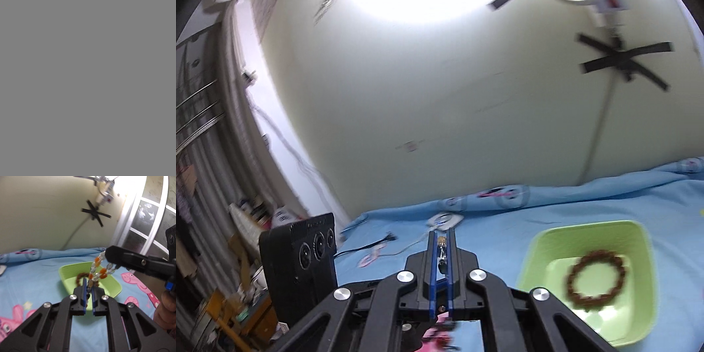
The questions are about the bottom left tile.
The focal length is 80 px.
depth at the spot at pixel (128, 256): 7 cm
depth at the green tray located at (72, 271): 30 cm
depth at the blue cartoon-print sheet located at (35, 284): 23 cm
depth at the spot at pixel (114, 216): 48 cm
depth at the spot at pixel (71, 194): 26 cm
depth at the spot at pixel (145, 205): 38 cm
